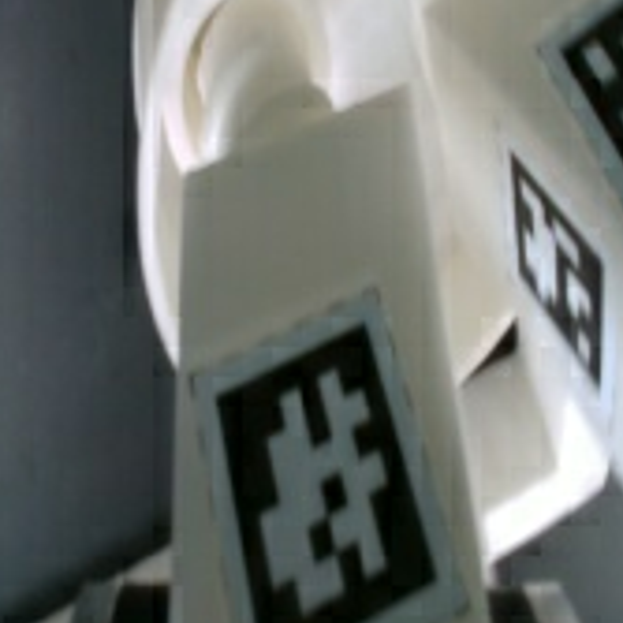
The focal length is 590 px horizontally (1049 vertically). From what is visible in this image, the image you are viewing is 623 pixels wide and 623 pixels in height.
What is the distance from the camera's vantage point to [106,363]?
17.3 centimetres

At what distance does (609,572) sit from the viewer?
0.315 metres

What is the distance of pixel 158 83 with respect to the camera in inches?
4.05

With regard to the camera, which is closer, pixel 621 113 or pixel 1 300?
pixel 621 113

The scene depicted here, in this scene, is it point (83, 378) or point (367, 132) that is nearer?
point (367, 132)

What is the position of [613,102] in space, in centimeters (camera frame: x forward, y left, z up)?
(9.8, -4.9, 1.9)

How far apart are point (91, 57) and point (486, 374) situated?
0.488 feet

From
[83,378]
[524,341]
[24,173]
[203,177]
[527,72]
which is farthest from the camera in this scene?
[524,341]

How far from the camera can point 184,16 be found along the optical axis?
103 millimetres

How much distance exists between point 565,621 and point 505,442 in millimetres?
120

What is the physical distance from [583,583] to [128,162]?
0.268 metres

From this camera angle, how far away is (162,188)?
4.86 inches

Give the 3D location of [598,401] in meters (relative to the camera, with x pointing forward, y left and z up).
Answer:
(0.107, -0.050, -0.009)

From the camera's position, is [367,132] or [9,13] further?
[9,13]

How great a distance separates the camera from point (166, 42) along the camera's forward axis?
10.3cm

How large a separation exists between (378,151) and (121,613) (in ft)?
0.179

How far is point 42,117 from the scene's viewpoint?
138mm

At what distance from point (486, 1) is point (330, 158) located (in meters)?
0.051

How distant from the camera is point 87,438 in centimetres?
18.4

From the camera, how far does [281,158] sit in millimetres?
82

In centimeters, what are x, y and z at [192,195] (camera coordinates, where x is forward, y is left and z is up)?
(8.0, 1.6, 0.9)

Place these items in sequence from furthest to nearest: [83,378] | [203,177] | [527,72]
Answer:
1. [83,378]
2. [527,72]
3. [203,177]
